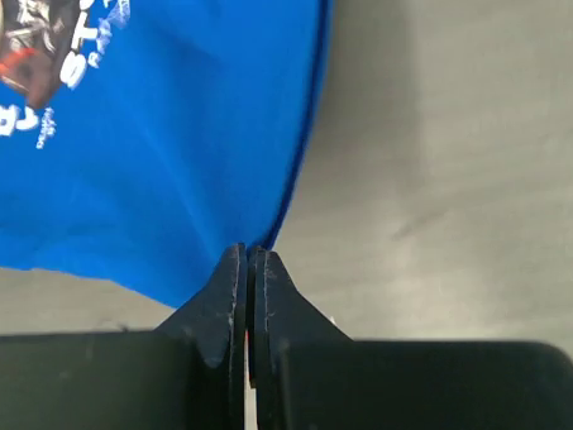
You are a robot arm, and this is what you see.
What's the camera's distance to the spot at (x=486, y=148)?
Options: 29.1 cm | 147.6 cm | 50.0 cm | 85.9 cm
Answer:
29.1 cm
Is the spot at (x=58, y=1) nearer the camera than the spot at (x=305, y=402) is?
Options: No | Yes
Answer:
No
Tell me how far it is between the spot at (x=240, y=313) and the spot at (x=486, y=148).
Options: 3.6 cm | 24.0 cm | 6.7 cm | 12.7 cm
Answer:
24.0 cm
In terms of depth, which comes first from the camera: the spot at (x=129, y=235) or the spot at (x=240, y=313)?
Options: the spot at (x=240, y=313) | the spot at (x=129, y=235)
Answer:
the spot at (x=240, y=313)
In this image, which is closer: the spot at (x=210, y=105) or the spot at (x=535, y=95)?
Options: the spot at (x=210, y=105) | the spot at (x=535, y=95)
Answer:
the spot at (x=535, y=95)
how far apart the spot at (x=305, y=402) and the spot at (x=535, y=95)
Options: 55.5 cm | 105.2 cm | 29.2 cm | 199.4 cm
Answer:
29.2 cm
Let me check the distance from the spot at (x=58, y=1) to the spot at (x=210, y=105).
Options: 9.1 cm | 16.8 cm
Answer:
16.8 cm
